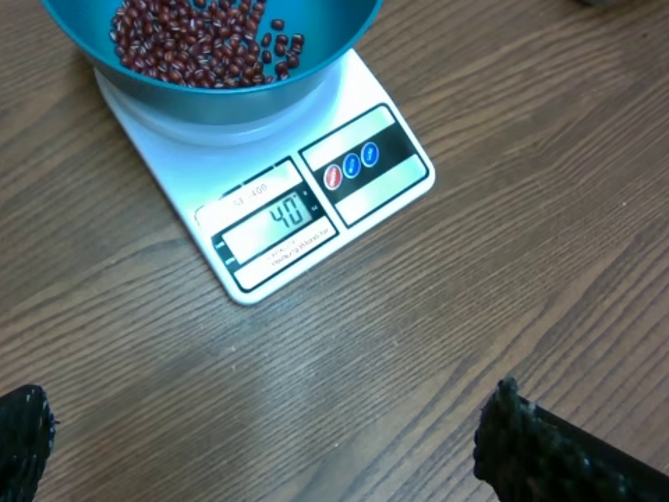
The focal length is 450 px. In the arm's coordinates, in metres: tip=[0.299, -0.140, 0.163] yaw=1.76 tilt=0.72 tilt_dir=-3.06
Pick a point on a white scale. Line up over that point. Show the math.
White scale: pixel (282, 183)
Where the gripper would land: (243, 386)
Offset right in the picture ~ 0.019 m
Offset up in the picture ~ 0.116 m
Picture right, in the arm's axes = (cos(yaw), sin(yaw)) = (cos(1.76), sin(1.76)) = (-0.188, 0.982)
Picture up, in the arm's axes = (-sin(yaw), cos(yaw)) = (-0.982, -0.188)
Move = offset right * picture right + offset up * picture up = 0.019 * (-0.188, 0.982) + 0.116 * (-0.982, -0.188) = (-0.117, -0.003) m
Goal = tip + move = (0.299, -0.140) + (-0.117, -0.003) = (0.182, -0.143) m
Length of the move = sqrt((-0.117)**2 + (-0.003)**2) = 0.117 m
Lined up already (within 0.02 m)? 0.117 >= 0.02, so no
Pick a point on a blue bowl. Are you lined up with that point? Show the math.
Blue bowl: pixel (332, 21)
Where the gripper would land: (243, 386)
Offset right in the picture ~ 0.044 m
Offset up in the picture ~ 0.201 m
Picture right, in the arm's axes = (cos(yaw), sin(yaw)) = (cos(1.76), sin(1.76)) = (-0.188, 0.982)
Picture up, in the arm's axes = (-sin(yaw), cos(yaw)) = (-0.982, -0.188)
Move = offset right * picture right + offset up * picture up = 0.044 * (-0.188, 0.982) + 0.201 * (-0.982, -0.188) = (-0.206, 0.005) m
Goal = tip + move = (0.299, -0.140) + (-0.206, 0.005) = (0.093, -0.135) m
Length of the move = sqrt((-0.206)**2 + 0.005**2) = 0.206 m
Lined up (within 0.02 m)? 0.206 >= 0.02, so no
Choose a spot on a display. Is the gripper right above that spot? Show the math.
Display: pixel (282, 216)
Where the gripper would land: (243, 386)
Offset right in the picture ~ 0.019 m
Offset up in the picture ~ 0.096 m
Picture right, in the arm's axes = (cos(yaw), sin(yaw)) = (cos(1.76), sin(1.76)) = (-0.188, 0.982)
Picture up, in the arm's axes = (-sin(yaw), cos(yaw)) = (-0.982, -0.188)
Move = offset right * picture right + offset up * picture up = 0.019 * (-0.188, 0.982) + 0.096 * (-0.982, -0.188) = (-0.098, 0.001) m
Goal = tip + move = (0.299, -0.140) + (-0.098, 0.001) = (0.201, -0.139) m
Length of the move = sqrt((-0.098)**2 + 0.001**2) = 0.098 m
Lined up (within 0.02 m)? 0.098 >= 0.02, so no
